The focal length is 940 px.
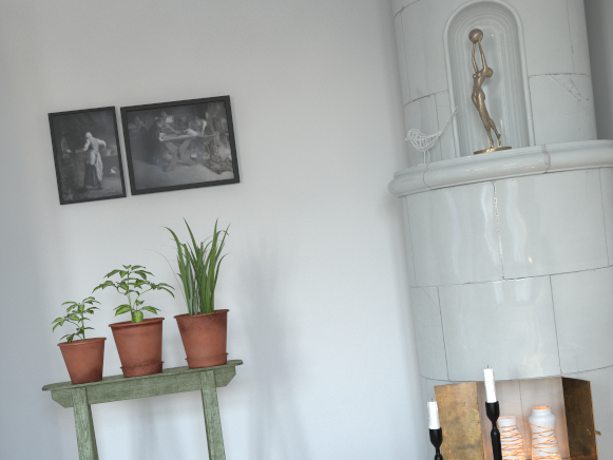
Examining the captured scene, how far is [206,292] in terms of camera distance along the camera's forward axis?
3.06m

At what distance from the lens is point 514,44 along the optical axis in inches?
122

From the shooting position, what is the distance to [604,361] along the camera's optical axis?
9.86 ft

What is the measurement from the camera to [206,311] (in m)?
3.07

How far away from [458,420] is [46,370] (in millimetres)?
1534

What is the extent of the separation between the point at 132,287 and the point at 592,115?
1.73 metres

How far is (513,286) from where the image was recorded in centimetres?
297

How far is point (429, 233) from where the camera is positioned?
10.2 ft

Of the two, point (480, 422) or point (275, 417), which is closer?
point (480, 422)

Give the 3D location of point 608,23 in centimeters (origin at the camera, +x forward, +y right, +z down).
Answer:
(338, 103, -70)

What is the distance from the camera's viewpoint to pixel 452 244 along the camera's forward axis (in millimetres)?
3053

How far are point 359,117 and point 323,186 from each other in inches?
11.7

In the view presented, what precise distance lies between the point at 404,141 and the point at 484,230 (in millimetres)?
820

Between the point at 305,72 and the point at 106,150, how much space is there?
0.82 metres

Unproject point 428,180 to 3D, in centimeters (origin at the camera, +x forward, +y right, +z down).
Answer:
(306, 39, -15)

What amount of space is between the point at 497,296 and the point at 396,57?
1174 mm

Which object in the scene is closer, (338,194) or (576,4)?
(576,4)

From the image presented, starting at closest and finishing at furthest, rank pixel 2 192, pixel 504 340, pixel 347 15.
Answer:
1. pixel 504 340
2. pixel 2 192
3. pixel 347 15

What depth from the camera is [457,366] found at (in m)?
3.07

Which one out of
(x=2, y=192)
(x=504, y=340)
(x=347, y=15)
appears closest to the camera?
(x=504, y=340)

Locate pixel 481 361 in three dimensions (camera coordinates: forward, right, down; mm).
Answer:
(3008, 556, 420)

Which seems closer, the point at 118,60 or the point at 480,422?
the point at 480,422

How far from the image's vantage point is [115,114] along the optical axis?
352 cm
